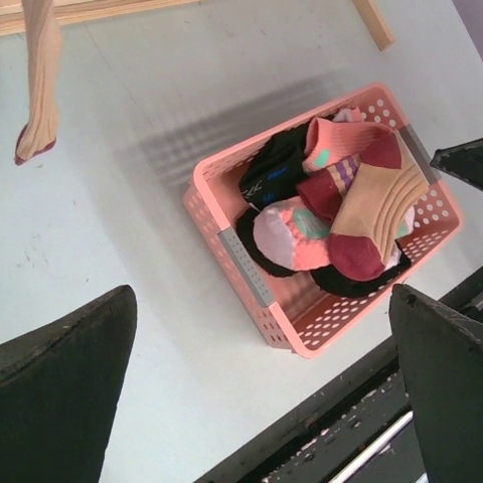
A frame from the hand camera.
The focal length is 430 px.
From the camera's view, the hand is located, with respect to the sock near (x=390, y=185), on the left.
The way the pink basket near (x=301, y=316) must go, vertically in the frame, to land at the sock is up.
With respect to the pink basket near (x=301, y=316), the fingertips show up on the left side of the frame.
